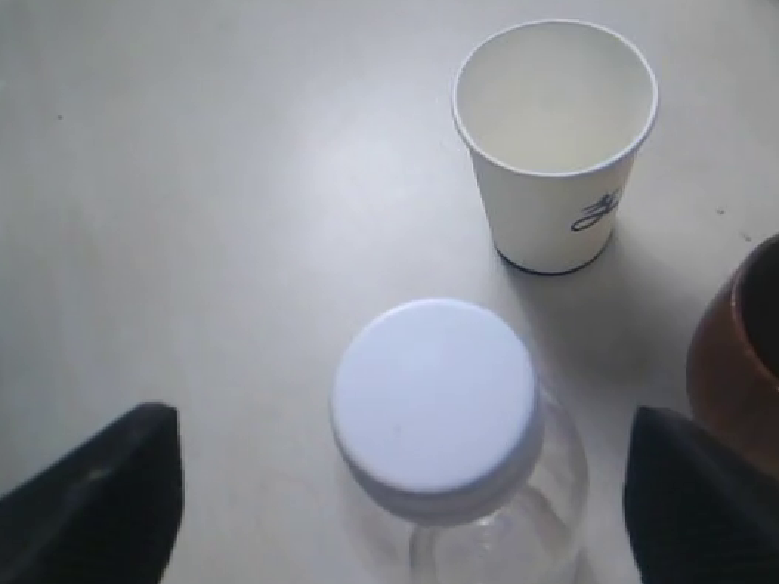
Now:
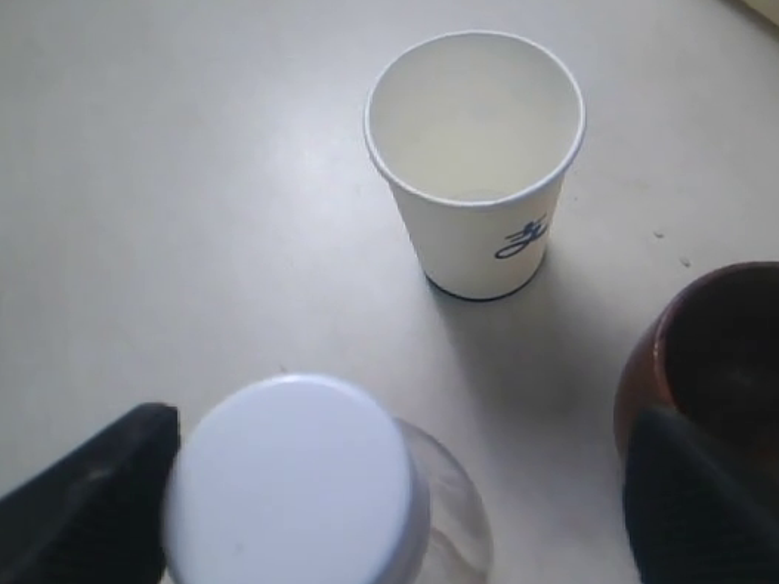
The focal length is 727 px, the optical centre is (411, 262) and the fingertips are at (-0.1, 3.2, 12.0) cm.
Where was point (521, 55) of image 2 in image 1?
[596, 42]
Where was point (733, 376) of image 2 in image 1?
out of view
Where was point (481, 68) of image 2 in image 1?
[557, 54]
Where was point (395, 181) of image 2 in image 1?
[481, 154]
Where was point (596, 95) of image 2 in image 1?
[662, 79]
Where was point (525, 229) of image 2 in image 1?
[601, 201]
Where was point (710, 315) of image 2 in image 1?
out of view
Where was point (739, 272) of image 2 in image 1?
out of view
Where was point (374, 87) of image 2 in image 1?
[460, 71]
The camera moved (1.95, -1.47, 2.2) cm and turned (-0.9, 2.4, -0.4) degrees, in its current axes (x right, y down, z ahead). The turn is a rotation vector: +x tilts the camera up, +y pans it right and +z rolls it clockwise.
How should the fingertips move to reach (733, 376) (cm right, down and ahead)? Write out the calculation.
Same point in image 1: out of view, so can't triangulate
Depth: about 24.2 cm
Right of the camera = (x - centre x) * depth / focal length = (733 - 411) * 24.2 / 727 = 10.7 cm
Down from the camera = (y - centre y) * depth / focal length = (376 - 262) * 24.2 / 727 = 3.8 cm
Offset = (right, down, depth) - fingertips = (10.7, 3.8, 24.2) - (-0.1, 3.2, 12.0) = (10.8, 0.6, 12.2) cm
Between the fingers? no
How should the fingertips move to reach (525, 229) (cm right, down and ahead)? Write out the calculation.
Same point in image 1: (601, 201)
Lens distortion: small
Without the rotation = (601, 201) rotated by (0.9, -2.4, 0.4) degrees = (570, 191)
Disparity in x = 570 - 525 = 45 px
Pixels from centre = 570 - 411 = 159 px
Depth = (focal length * move right - pixels from centre * move ahead) / disparity = (727 * 1.95 - 159 * 2.2) / 45 = (1417.65 - 349.8) / 45 = 1067.85 / 45 = 23.7 cm
Right of the camera = (x - centre x) * depth / focal length = (525 - 411) * 23.7 / 727 = 3.7 cm
Down from the camera = (y - centre y) * depth / focal length = (229 - 262) * 23.7 / 727 = -1.1 cm
Offset = (right, down, depth) - fingertips = (3.7, -1.1, 23.7) - (-0.1, 3.2, 12.0) = (3.8, -4.3, 11.7) cm
Between the fingers? no
